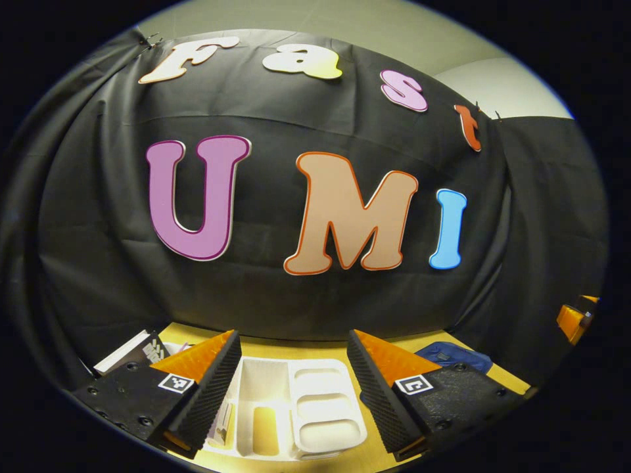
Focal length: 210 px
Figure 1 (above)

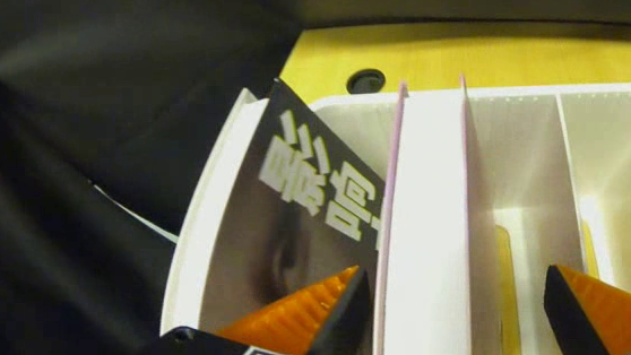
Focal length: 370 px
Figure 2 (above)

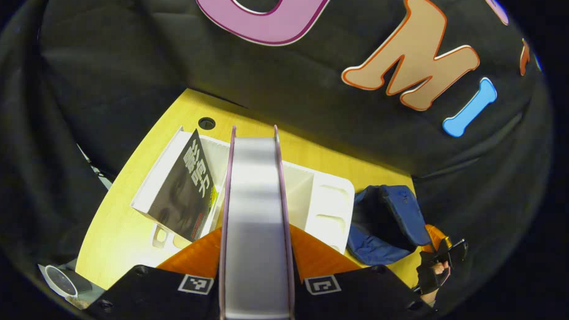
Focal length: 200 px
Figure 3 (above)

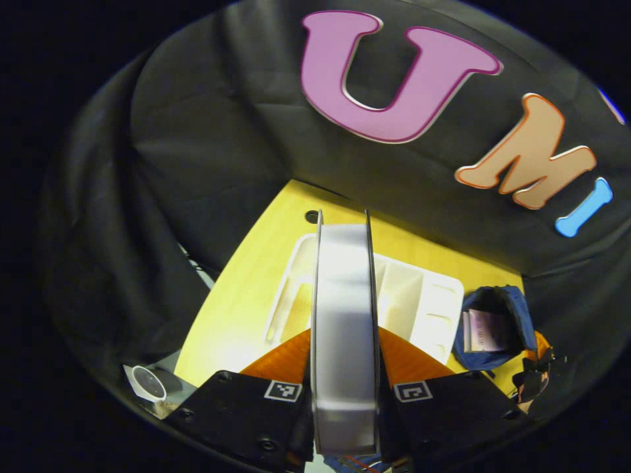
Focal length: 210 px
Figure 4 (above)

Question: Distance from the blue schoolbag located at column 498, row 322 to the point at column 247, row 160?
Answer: 1007 mm

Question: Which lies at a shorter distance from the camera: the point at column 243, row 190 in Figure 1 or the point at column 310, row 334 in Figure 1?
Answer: The point at column 243, row 190 in Figure 1

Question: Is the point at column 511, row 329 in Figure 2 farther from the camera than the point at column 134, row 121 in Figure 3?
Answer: No

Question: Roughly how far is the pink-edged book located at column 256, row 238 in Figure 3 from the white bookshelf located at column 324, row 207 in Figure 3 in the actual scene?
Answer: 289 mm

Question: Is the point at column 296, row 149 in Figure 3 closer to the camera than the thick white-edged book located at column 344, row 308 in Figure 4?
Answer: No

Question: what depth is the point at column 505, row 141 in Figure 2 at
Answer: 223 mm

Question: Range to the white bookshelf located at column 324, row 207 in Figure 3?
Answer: 373 mm

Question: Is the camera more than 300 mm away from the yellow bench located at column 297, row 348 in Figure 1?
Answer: Yes

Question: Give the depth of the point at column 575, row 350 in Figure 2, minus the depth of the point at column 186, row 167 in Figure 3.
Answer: -187 mm

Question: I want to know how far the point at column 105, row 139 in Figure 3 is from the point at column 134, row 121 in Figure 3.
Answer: 149 mm

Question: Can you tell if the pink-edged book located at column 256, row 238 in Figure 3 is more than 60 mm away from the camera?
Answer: Yes

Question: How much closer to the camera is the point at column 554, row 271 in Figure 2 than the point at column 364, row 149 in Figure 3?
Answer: 591 mm

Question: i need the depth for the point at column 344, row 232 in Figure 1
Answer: 480 mm

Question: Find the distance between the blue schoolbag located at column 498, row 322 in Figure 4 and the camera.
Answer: 451 mm

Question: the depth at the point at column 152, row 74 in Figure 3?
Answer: 453 mm

